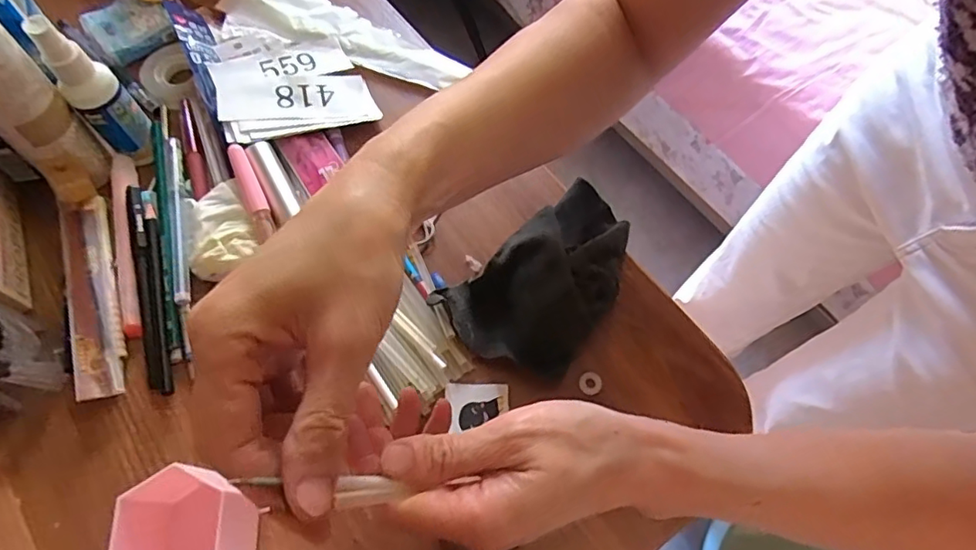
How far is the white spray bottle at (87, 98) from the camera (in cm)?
36.9
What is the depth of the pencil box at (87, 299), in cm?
35.9
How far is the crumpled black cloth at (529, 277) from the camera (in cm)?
37.1
